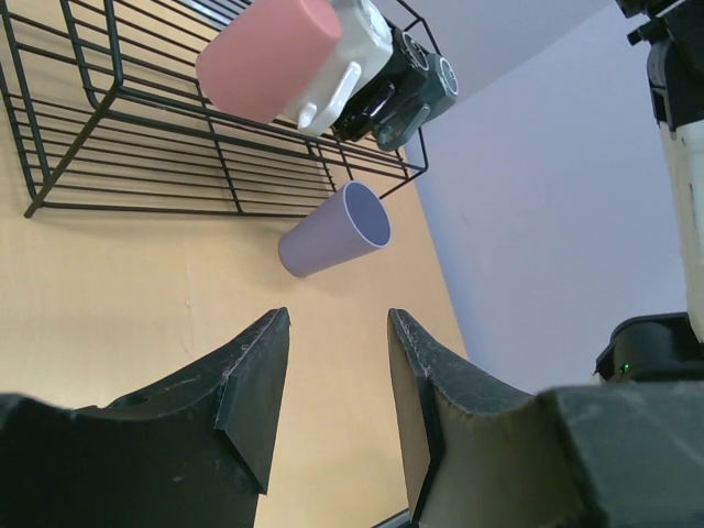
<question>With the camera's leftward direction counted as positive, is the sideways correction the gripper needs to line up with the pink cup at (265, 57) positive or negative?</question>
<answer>Positive</answer>
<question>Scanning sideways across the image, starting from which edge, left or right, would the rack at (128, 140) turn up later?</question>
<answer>Right</answer>
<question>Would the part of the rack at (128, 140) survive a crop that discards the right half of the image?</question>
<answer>Yes</answer>
